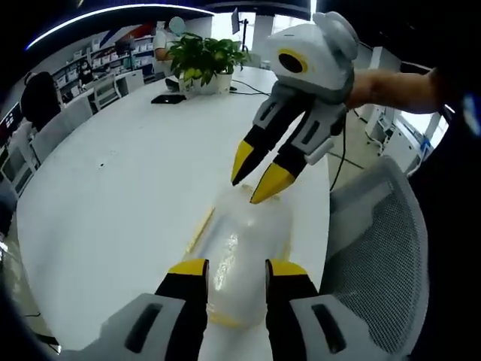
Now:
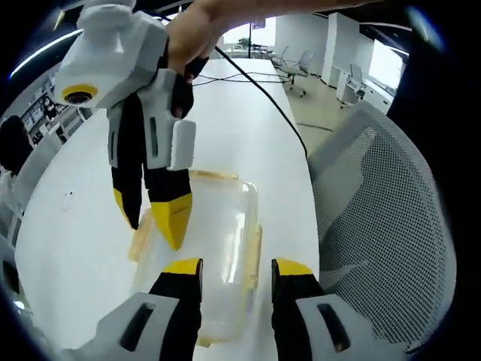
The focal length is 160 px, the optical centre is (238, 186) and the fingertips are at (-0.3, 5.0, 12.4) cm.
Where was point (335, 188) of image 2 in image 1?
[348, 224]
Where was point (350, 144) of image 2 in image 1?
[369, 191]
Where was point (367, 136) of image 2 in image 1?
[384, 188]
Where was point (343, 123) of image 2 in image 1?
[369, 172]
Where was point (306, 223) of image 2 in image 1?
[319, 246]
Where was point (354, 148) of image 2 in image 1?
[371, 195]
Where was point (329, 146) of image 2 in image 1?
[351, 188]
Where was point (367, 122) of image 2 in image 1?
[388, 178]
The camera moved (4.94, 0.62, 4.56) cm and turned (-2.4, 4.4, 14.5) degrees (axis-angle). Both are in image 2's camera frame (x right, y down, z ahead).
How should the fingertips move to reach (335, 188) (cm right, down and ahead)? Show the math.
In image 1: (348, 224)
Lens distortion: too large to triangulate
Estimated depth ≈ 24.3 cm
Right of the camera ≈ 17.1 cm
Down from the camera ≈ 0.4 cm
Offset = (right, down, depth) - fingertips = (17.1, 0.4, 24.3) - (-0.3, 5.0, 12.4) = (17.4, -4.6, 11.9) cm
Between the fingers? no
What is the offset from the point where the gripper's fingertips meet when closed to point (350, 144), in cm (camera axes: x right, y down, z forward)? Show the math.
In image 1: (369, 191)
Lens distortion: large, but it has little effect on this depth
Corrected for the turn = (369, 191) rotated by (2.4, -4.4, -14.5) degrees = (347, 155)
Parallax in y = 155 - 144 = 11 px
Pixels from centre = 155 - 186 = -31 px
Depth = (focal length * move down - pixels from centre * move ahead) / parallax = (160 * 0.62 - (-31) * 4.56) / 11 = (99.2 - (-141.36)) / 11 = 240.56 / 11 = 21.9 cm
Right of the camera ≈ 19.5 cm
Down from the camera ≈ -7.2 cm
Offset = (right, down, depth) - fingertips = (19.5, -7.2, 21.9) - (-0.3, 5.0, 12.4) = (19.8, -12.2, 9.5) cm
Between the fingers? no
